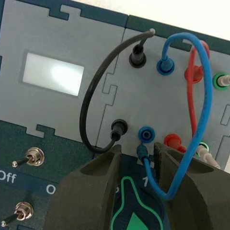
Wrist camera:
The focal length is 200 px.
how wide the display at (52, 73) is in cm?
About 2.5 cm across.

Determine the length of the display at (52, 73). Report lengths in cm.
4.9 cm, roughly.

